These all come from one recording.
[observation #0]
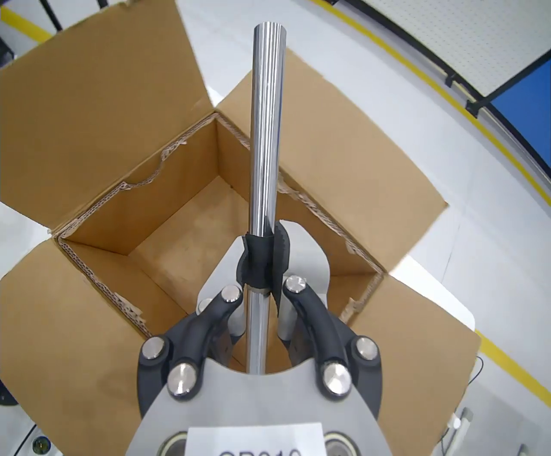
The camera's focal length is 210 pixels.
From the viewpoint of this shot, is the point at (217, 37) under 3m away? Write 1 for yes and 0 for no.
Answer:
1
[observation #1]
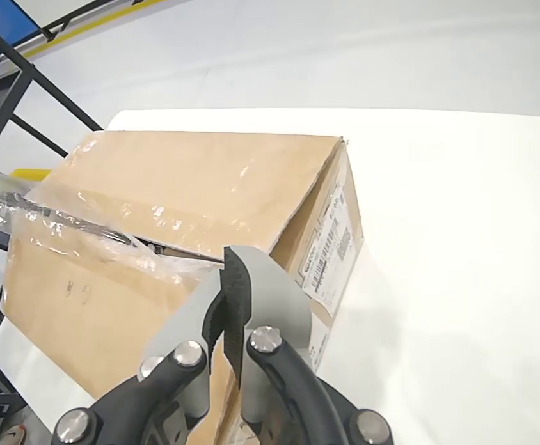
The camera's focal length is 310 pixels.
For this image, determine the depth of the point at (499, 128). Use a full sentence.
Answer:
In this image, the depth of the point at (499, 128) is roughly 0.36m.
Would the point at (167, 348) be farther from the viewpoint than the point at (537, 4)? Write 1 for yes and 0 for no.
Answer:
0
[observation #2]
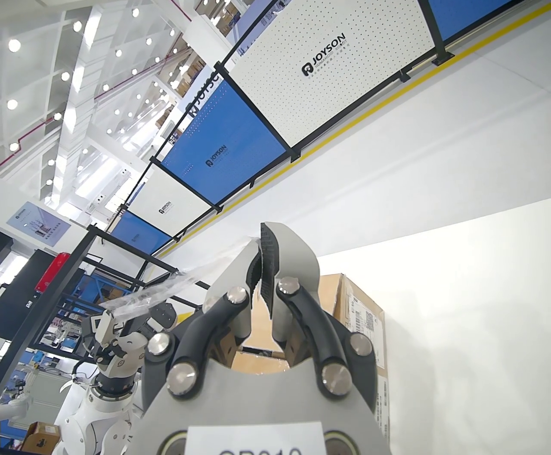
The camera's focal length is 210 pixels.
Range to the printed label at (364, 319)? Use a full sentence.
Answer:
Along the camera's viewing axis, the printed label at (364, 319) is 0.31m out.
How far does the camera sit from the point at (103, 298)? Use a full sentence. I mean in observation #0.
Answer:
The camera is separated from the point at (103, 298) by 0.20m.
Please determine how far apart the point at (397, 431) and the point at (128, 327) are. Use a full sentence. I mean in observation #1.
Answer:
Between the point at (397, 431) and the point at (128, 327), the distance is 0.25m.
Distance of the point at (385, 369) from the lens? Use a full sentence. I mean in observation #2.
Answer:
The camera sees the point at (385, 369) at a depth of 0.32m.
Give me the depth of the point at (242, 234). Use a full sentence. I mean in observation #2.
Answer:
Relative to the camera, the point at (242, 234) sits at a depth of 2.33m.
